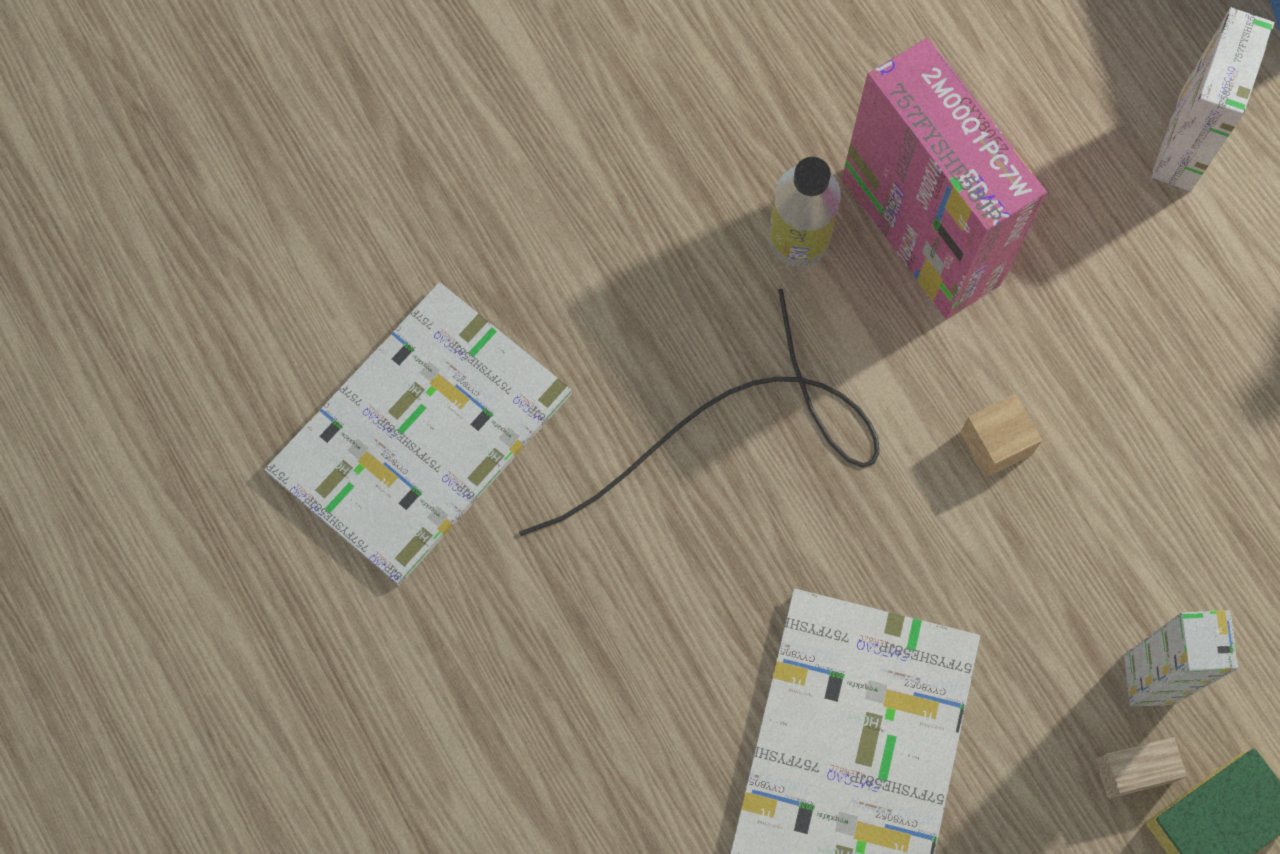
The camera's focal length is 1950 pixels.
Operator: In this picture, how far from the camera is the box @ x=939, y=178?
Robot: 1.55 m
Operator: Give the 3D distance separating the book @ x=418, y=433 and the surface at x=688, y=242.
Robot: 0.30 m
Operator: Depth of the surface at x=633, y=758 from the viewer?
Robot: 1.61 m
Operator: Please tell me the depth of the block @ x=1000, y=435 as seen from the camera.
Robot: 1.64 m
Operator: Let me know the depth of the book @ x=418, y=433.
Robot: 1.68 m
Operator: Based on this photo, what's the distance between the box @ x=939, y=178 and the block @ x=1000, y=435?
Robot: 0.23 m
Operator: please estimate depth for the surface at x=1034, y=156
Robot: 1.77 m
